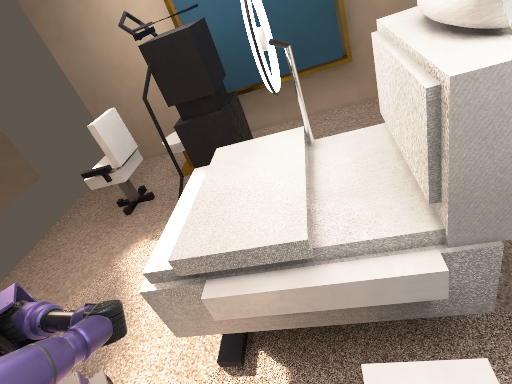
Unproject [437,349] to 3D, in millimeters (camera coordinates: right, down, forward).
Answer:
(923, 801, 1610)

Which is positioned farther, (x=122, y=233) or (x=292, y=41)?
(x=292, y=41)

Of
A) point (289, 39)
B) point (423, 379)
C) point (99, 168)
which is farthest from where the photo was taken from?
point (289, 39)

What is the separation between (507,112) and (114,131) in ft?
11.33

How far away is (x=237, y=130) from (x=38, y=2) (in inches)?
121.70

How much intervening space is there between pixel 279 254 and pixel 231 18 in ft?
11.13

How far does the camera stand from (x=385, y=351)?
1681mm

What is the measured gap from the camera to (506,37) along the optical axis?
896 millimetres

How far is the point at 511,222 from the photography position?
3.479 ft

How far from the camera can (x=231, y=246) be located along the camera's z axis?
1286mm

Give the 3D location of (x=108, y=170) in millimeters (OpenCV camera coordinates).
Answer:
(-1586, -231, 3404)

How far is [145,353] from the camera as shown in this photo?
215.9 centimetres

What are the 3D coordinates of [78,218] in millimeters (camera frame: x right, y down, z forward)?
(-2358, 352, 4204)

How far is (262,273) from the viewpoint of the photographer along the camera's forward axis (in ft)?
4.42

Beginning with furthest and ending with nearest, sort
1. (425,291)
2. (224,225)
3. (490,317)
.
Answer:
1. (490,317)
2. (224,225)
3. (425,291)

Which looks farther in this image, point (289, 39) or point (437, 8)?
point (289, 39)

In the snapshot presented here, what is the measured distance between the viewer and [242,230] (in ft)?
4.42

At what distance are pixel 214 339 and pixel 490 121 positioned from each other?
6.252 ft

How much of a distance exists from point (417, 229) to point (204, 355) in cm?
153.4

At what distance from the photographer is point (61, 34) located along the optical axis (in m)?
4.15

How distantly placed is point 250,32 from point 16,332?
4.694ft

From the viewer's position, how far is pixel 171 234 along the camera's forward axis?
1655mm
